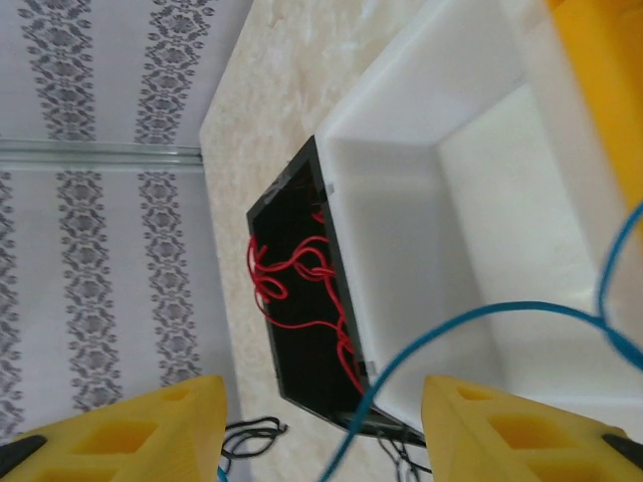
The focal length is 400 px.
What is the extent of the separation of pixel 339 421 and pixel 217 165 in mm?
478

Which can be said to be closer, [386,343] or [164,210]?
[386,343]

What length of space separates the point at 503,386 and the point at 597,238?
0.135m

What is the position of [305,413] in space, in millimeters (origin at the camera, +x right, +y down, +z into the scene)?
(-17, 183, 429)

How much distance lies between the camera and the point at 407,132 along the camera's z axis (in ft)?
0.672

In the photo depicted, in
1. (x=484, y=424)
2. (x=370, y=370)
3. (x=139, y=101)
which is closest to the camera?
(x=484, y=424)

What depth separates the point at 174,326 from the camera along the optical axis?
72.6 cm

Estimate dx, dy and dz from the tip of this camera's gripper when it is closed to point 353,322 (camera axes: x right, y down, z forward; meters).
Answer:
(0.015, 0.002, 0.099)

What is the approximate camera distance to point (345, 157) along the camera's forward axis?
0.198m

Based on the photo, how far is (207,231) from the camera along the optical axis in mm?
801

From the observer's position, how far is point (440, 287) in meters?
0.205

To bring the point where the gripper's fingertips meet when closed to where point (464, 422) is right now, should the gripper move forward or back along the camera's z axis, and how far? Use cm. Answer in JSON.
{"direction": "back", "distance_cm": 2.5}

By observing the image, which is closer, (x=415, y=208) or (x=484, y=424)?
(x=484, y=424)

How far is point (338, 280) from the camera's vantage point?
7.92 inches

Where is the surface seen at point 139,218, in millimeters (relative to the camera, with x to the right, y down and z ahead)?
(-346, -51, 746)

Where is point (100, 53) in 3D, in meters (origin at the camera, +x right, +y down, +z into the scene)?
(-0.289, -0.251, 0.512)

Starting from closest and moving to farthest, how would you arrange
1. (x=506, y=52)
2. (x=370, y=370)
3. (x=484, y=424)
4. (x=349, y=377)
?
(x=484, y=424)
(x=506, y=52)
(x=370, y=370)
(x=349, y=377)

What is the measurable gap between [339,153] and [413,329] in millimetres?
94

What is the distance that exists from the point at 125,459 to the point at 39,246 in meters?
0.748

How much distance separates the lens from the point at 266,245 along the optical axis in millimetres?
295

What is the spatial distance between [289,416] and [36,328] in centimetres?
45.5

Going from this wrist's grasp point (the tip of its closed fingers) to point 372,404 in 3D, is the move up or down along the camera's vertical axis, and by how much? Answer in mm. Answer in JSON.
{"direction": "down", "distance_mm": 39}

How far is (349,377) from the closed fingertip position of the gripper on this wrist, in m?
0.208

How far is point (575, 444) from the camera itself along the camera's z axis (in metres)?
0.062

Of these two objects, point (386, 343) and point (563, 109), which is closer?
point (563, 109)

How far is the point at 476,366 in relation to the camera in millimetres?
202

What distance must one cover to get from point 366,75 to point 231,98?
0.434 metres
